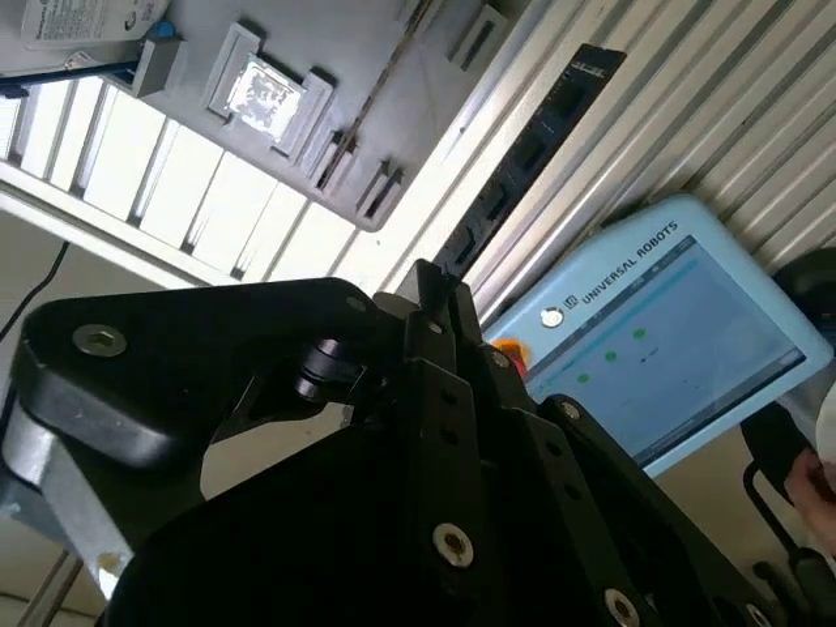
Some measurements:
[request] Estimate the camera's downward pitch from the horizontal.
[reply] About 58°.
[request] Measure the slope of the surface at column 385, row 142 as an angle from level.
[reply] About 2°.
